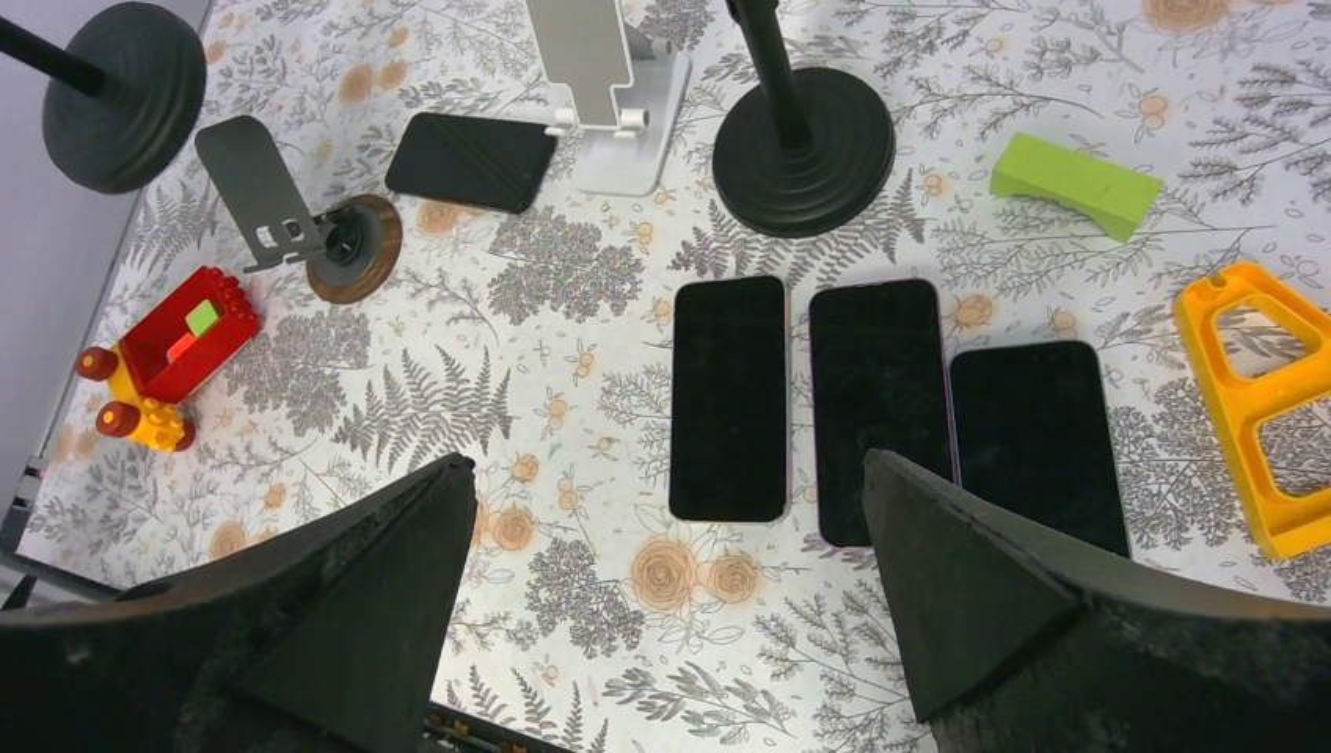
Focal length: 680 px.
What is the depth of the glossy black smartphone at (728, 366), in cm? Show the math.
Physical span ≈ 14.3 cm
Opposite edges: (728, 281), (728, 521)
Span in pixels = 521 - 281 = 240 px
Distance from the camera = focal length × physical span / span in pixels = 680 × 14.3 / 240 = 40.5 cm
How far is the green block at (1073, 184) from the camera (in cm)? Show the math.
Physical span ≈ 7.5 cm
Opposite edges: (1000, 158), (1147, 212)
Span in pixels = √((1147 - 1000)² + (212 - 158)²) = 157 px
Distance from the camera = focal length × physical span / span in pixels = 680 × 7.5 / 157 = 32.5 cm
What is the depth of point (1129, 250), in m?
0.35
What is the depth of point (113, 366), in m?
0.54
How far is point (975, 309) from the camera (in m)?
0.37
